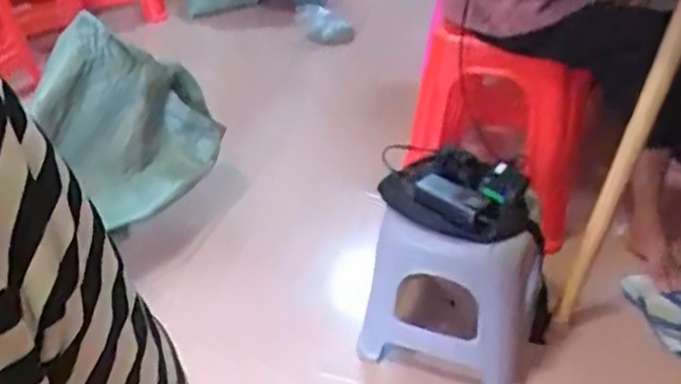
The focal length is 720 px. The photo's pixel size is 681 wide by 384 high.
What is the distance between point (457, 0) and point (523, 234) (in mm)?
486

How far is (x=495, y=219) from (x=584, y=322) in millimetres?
480

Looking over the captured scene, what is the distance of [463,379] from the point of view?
1.321 metres

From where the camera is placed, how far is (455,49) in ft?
4.740

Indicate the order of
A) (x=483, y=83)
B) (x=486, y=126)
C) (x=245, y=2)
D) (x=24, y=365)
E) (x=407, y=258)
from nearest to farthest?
(x=24, y=365)
(x=407, y=258)
(x=483, y=83)
(x=486, y=126)
(x=245, y=2)

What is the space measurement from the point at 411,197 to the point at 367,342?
0.344 metres

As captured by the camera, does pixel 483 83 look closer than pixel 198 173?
Yes

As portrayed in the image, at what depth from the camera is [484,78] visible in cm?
141.0

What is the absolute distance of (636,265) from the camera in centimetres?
151.0

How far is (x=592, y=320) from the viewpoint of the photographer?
152.4 cm

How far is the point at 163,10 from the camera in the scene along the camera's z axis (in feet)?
8.361

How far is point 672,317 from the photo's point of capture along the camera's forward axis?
4.618ft

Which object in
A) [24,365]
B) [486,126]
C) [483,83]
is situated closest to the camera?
[24,365]

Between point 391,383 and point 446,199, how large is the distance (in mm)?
480

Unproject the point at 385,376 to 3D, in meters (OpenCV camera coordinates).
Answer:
(0.093, 0.381, 1.477)

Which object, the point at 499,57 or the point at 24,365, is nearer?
the point at 24,365

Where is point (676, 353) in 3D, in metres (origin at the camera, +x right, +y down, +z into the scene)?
(0.663, 0.318, 1.411)

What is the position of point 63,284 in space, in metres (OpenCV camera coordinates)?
(-0.079, 0.026, 0.203)

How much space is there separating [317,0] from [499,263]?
4.937 feet

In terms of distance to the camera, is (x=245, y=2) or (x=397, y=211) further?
(x=245, y=2)

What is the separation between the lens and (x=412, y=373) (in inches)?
54.90

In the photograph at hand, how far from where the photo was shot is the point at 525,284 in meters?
1.266

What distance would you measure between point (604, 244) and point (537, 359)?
0.314 meters
